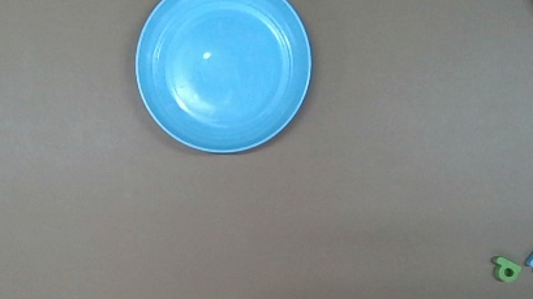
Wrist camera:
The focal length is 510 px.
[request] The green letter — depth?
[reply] 61.3 cm
